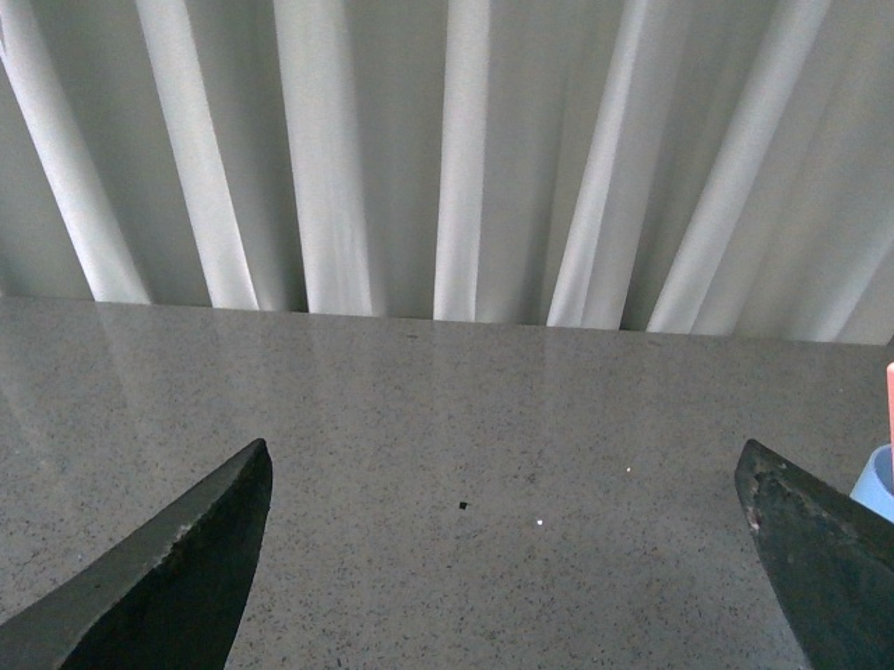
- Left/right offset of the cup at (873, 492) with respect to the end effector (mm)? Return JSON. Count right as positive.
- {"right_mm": 236}
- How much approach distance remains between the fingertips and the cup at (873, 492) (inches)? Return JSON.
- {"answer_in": 6.1}
